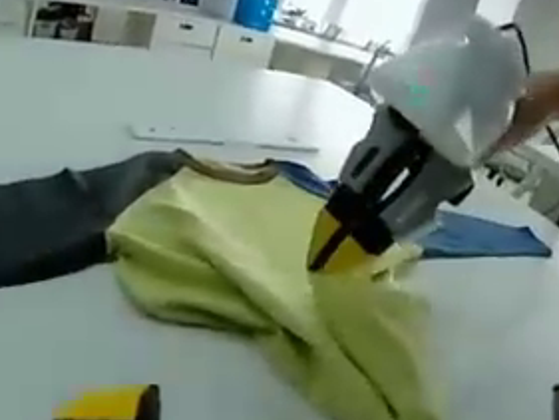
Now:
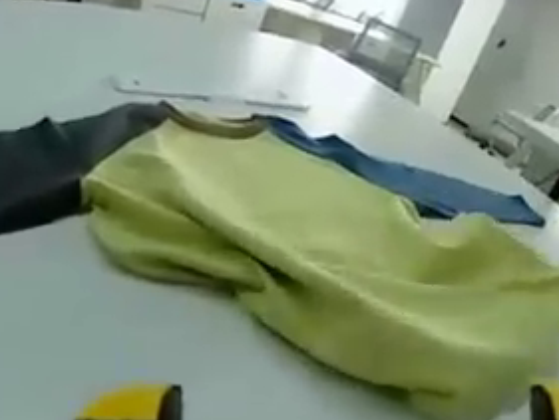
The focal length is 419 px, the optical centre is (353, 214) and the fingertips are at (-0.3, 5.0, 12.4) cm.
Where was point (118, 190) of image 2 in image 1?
[141, 240]
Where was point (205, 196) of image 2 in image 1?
[224, 244]
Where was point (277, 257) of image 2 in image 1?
[293, 304]
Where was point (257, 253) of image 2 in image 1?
[274, 301]
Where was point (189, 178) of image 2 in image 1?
[209, 226]
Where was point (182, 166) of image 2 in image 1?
[201, 215]
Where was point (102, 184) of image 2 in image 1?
[126, 235]
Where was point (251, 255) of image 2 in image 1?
[269, 303]
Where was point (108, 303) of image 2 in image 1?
[135, 349]
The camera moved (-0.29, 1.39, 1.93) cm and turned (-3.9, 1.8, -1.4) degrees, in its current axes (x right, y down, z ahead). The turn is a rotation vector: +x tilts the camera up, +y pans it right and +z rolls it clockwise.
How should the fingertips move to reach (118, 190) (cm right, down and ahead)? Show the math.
Match in image 1: (141, 240)
Lens distortion: too large to triangulate
Depth by eye: about 25.7 cm
Right of the camera: about -16.3 cm
Down from the camera: about -1.7 cm
From the fingertips = (right, down, depth) - fingertips = (-16.3, -1.7, 25.7) - (-0.3, 5.0, 12.4) = (-16.0, -6.7, 13.3) cm
Between the fingers? no
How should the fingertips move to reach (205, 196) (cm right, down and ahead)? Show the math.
Match in image 1: (224, 244)
Lens distortion: too large to triangulate
Depth by eye: about 29.3 cm
Right of the camera: about -10.8 cm
Down from the camera: about -1.4 cm
From the fingertips = (right, down, depth) - fingertips = (-10.8, -1.4, 29.3) - (-0.3, 5.0, 12.4) = (-10.5, -6.4, 16.9) cm
Between the fingers? no
